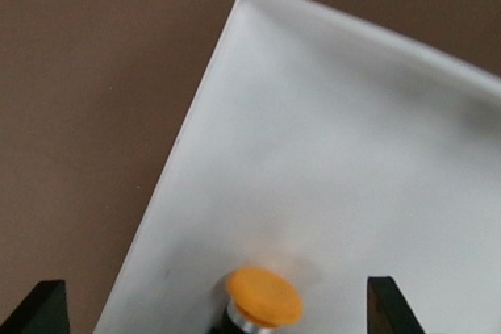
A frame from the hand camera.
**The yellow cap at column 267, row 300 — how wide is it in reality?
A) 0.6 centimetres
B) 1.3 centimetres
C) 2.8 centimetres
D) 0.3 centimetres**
C

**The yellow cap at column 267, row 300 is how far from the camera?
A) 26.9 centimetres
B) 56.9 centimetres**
A

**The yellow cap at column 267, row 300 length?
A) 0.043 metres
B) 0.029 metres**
A

